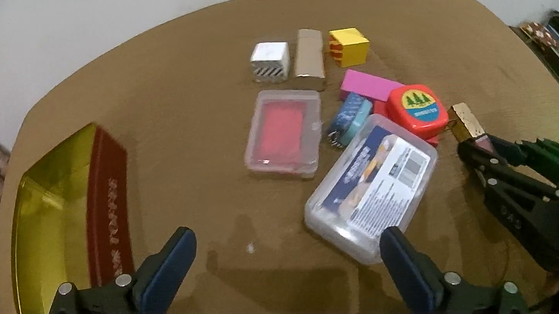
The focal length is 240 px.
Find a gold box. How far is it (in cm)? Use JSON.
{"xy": [310, 58], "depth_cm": 22.3}
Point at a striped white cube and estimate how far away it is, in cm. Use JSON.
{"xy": [271, 60], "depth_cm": 21.2}
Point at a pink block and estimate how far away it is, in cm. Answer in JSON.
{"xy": [367, 85], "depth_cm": 20.7}
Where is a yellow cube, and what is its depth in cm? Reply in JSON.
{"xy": [348, 46], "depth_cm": 21.9}
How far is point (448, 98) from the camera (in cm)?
21.5
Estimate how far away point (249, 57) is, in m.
0.261
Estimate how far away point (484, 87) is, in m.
0.222
